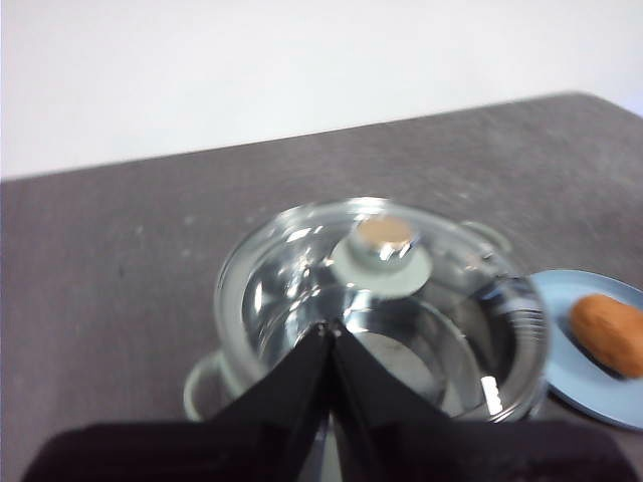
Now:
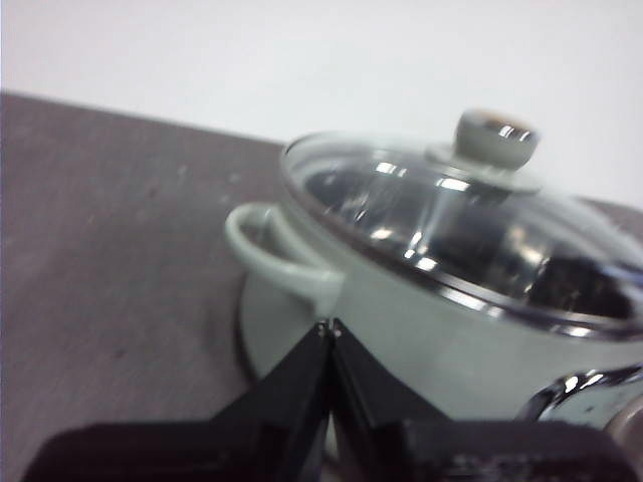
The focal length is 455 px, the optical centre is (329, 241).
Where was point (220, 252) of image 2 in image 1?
[196, 321]
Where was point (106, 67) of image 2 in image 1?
[33, 136]
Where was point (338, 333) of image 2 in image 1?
on the gripper
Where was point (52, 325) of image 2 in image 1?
hidden
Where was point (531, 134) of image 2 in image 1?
[409, 243]
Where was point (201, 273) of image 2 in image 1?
[185, 353]
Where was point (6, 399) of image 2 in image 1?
out of view
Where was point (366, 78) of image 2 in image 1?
[286, 65]
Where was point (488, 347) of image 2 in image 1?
hidden
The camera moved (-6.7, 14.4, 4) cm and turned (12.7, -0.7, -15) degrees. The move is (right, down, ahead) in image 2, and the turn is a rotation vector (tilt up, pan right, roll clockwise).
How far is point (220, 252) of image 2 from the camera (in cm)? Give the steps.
In image 1: (196, 321)
Lens distortion: small
With the camera's turn undone = (196, 321) rotated by (-12.7, 0.7, 15) degrees = (164, 389)
Disparity in y = 389 − 252 = 137 px
Pixels from centre = 389 − 241 = 148 px
Depth = (focal length × move down − pixels from centre × move ahead) / disparity = (455 × 14.4 − 148 × 4) / 137 = (6552 − 592) / 137 = 5960 / 137 = 43.5 cm
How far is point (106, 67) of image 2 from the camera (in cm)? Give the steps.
In image 1: (33, 136)
Lens distortion: small
With the camera's turn undone = (33, 136) rotated by (-12.7, 0.7, 15) degrees = (76, 170)
Disparity in y = 170 − 67 = 103 px
Pixels from centre = 170 − 241 = -71 px
Depth = (focal length × move down − pixels from centre × move ahead) / disparity = (455 × 14.4 − (-71) × 4) / 103 = (6552 − (-284)) / 103 = 6836 / 103 = 66.4 cm
